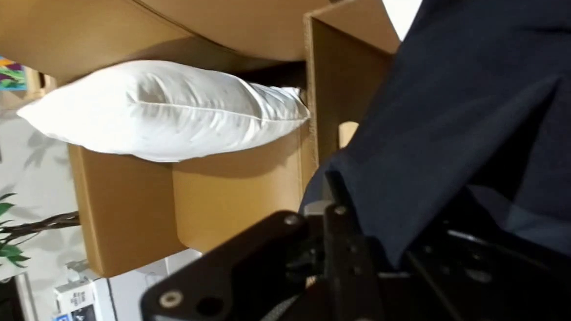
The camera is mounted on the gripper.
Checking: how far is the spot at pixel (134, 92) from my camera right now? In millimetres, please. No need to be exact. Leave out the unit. 538
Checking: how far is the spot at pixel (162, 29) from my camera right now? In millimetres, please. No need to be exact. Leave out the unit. 559
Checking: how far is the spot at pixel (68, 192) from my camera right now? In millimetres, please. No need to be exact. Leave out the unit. 2208
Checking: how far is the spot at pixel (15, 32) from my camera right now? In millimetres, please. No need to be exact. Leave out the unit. 700
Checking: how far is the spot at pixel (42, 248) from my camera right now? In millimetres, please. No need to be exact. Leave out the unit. 2114
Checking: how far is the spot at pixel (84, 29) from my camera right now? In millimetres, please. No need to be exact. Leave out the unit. 620
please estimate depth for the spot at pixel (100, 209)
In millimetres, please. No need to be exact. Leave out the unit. 1056
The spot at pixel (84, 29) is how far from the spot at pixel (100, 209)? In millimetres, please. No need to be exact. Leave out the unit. 608
